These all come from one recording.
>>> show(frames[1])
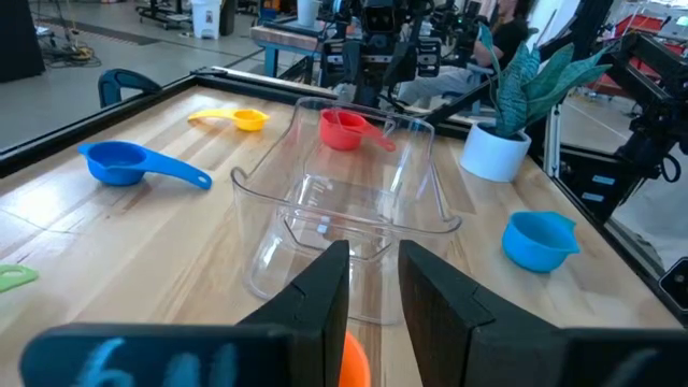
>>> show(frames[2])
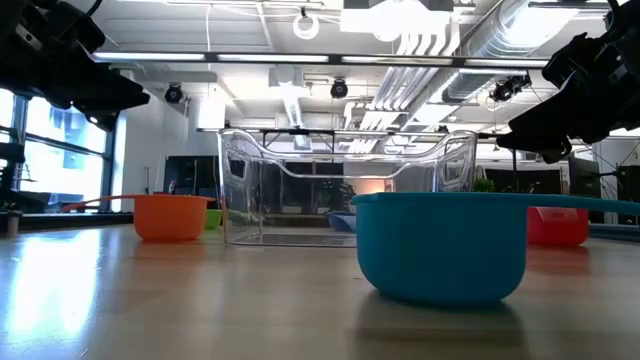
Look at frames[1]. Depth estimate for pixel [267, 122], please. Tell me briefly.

Pixel [267, 122] is at a depth of 636 mm.

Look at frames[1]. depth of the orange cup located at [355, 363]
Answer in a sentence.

The camera's distance to the orange cup located at [355, 363] comes out to 207 mm.

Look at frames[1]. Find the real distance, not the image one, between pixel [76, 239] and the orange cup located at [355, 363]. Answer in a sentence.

The 3D distance between pixel [76, 239] and the orange cup located at [355, 363] comes to 278 mm.

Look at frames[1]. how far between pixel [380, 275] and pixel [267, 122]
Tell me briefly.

Pixel [380, 275] and pixel [267, 122] sit about 405 mm from each other.

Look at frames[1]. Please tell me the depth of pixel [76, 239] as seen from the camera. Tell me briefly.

Pixel [76, 239] is at a depth of 313 mm.

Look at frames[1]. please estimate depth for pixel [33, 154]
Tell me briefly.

The camera is separated from pixel [33, 154] by 399 mm.

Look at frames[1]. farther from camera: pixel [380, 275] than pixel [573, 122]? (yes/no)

no

